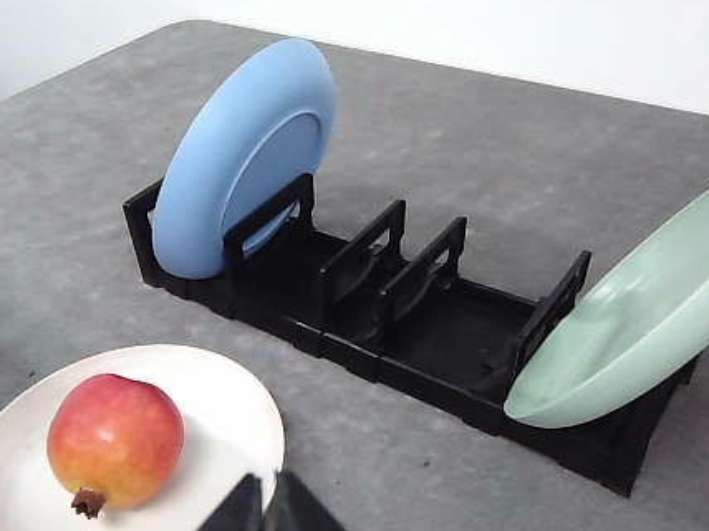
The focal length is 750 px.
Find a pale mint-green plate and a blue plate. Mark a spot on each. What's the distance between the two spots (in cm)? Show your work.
Pale mint-green plate: at (625, 308), depth ≈ 48.7 cm
Blue plate: at (257, 134), depth ≈ 49.8 cm
Difference in the image plane ≈ 26.5 cm
Depth difference = 49.8 − 48.7 = 1.1 cm
Distance = √(difference in the image plane² + depth difference²) = √(26.5² + 1.1²) = 26.5 cm
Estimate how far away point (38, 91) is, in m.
1.007
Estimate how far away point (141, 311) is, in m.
0.614
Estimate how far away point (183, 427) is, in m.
0.461
